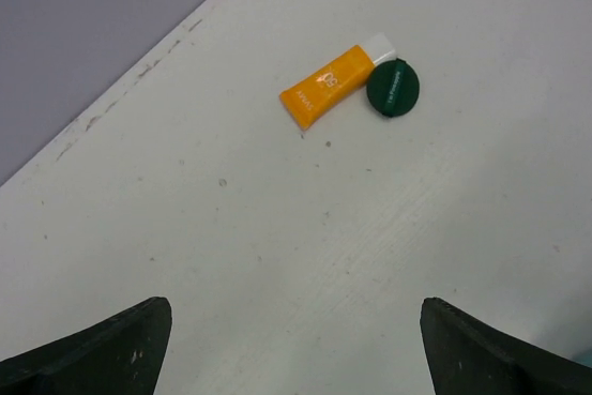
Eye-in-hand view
Splitting the image down the middle and listing items per half, on which half's list, right or left, does the dark green compact not appear?
Answer:
left
Would packing the dark green compact away shrink the tally of items right of the gripper in the camera's view?
Answer:
yes
